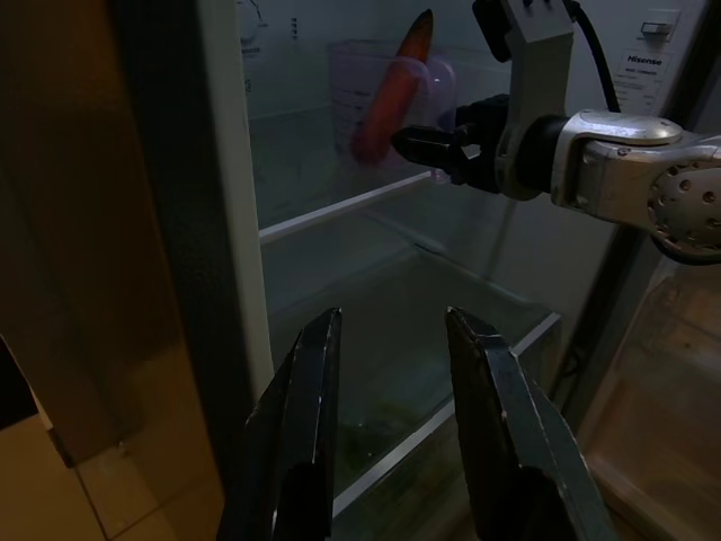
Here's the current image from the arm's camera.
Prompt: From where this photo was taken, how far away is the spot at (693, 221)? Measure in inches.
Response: Roughly 9.6 in.

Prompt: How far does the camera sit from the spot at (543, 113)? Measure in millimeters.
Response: Maybe 305 mm.

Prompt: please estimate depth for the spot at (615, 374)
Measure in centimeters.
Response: 57.5 cm or so.

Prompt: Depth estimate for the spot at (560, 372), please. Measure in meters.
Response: Roughly 0.632 m from the viewpoint.

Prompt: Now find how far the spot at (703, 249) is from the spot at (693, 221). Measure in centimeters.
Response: Approximately 1.8 cm.

